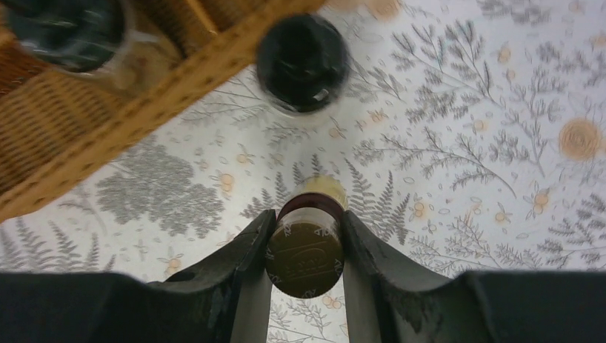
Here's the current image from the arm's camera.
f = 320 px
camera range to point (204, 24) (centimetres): 23.3
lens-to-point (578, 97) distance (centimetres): 29.0
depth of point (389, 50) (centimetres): 29.2
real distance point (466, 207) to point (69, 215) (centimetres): 37.7
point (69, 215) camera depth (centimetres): 30.6
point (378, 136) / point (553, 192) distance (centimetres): 17.5
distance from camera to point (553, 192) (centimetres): 29.6
